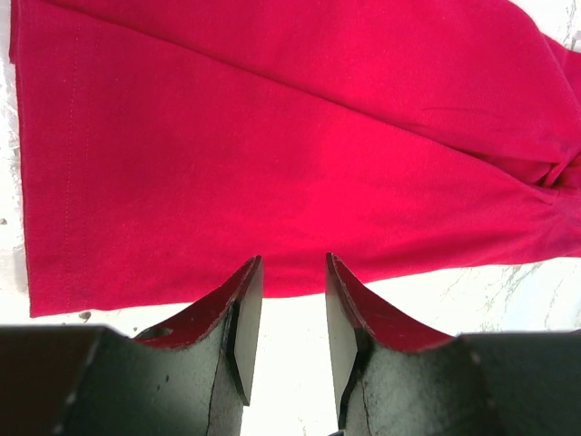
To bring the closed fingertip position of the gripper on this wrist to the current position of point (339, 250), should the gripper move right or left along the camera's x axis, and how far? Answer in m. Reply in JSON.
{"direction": "right", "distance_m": 0.032}

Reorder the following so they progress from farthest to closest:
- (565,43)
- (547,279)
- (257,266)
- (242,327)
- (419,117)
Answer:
(547,279), (565,43), (419,117), (257,266), (242,327)

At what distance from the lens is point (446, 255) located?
1.005 feet

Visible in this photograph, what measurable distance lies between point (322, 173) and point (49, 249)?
0.146 m

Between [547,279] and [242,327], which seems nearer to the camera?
[242,327]

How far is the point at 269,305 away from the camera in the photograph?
24.1 cm

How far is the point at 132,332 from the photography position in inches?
7.79

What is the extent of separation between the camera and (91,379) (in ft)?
0.107

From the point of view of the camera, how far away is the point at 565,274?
1.579ft

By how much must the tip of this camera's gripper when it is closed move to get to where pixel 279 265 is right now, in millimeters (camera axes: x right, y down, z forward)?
(-9, 11, 80)

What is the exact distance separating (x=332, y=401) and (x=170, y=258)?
22.5 cm

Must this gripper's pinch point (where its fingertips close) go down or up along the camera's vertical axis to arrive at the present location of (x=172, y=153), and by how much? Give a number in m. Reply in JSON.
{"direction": "up", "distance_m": 0.051}

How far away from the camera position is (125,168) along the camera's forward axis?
0.163 metres

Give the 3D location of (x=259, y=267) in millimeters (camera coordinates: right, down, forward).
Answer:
(-13, 18, 131)

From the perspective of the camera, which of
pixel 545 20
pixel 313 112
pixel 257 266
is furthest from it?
pixel 545 20

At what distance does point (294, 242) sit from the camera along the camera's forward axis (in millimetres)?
229

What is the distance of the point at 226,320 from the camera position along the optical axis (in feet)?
0.272

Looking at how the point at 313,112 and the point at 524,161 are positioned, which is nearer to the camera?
the point at 313,112

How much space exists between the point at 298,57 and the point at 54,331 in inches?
6.92

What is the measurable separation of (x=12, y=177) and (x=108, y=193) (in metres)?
0.036

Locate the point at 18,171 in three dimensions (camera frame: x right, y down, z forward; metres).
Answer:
(-0.114, -0.020, 0.145)

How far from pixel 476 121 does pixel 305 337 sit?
0.206 metres

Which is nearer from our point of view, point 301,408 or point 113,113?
point 113,113

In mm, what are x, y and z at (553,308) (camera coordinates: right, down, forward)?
(374, 129, 511)

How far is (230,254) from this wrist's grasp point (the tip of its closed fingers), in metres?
0.070

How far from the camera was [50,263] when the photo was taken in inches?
6.31

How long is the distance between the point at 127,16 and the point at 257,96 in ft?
0.212
